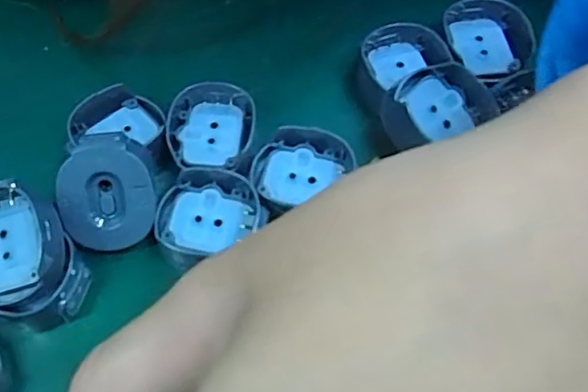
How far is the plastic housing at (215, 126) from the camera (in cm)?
17.2
